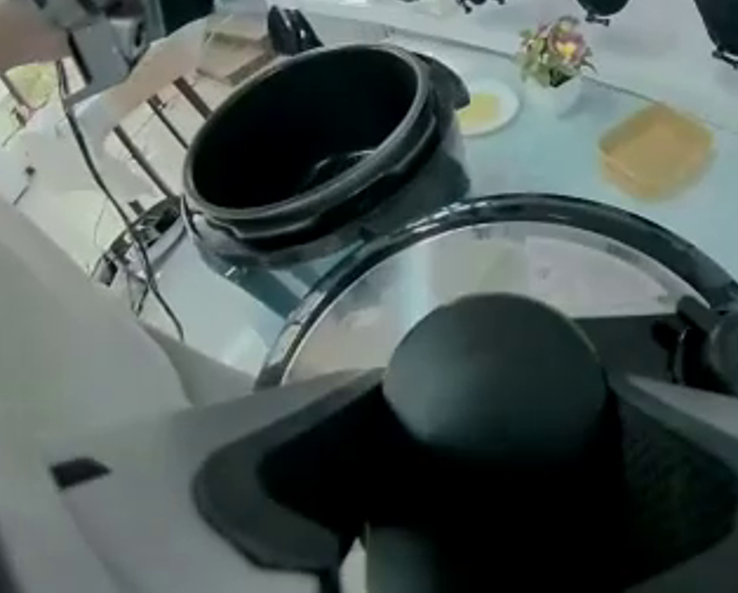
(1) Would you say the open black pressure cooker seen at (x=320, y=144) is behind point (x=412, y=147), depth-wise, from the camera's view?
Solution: Yes.
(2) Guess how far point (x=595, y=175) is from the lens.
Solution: Approx. 38.0 centimetres.
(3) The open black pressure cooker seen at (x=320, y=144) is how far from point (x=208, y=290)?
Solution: Approx. 129.4 centimetres.
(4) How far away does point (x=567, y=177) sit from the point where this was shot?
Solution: Approx. 39.5 centimetres.
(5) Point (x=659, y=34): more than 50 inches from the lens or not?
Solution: No.
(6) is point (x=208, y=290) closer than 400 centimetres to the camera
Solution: Yes.
